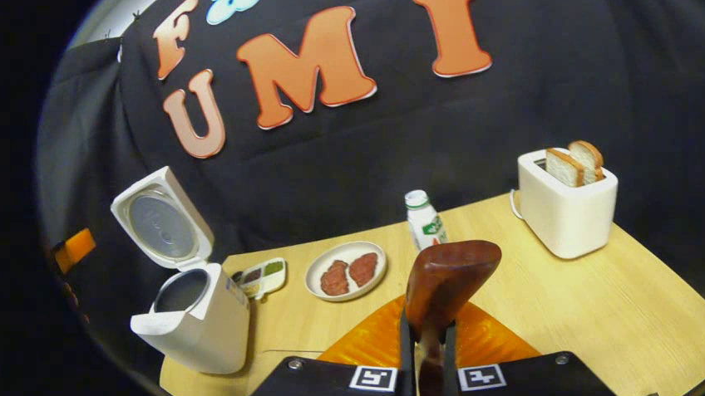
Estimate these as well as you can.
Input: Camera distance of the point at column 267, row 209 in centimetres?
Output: 92.9 centimeters
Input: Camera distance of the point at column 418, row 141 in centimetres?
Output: 69.4 centimeters
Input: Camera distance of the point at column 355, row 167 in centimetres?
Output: 77.2 centimeters
